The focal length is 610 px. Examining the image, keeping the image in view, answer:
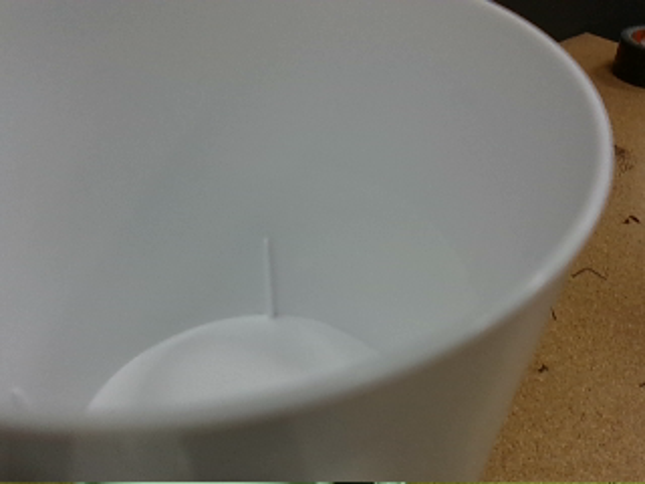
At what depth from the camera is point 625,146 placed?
2.091ft

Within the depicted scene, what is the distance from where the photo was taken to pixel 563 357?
16.44 inches

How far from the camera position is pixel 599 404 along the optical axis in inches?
15.44

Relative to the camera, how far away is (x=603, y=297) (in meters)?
0.46

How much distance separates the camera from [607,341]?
1.409 feet

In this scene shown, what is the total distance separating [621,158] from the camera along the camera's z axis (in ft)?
2.03

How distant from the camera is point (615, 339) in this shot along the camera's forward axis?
0.43 metres

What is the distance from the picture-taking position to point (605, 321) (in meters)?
0.44
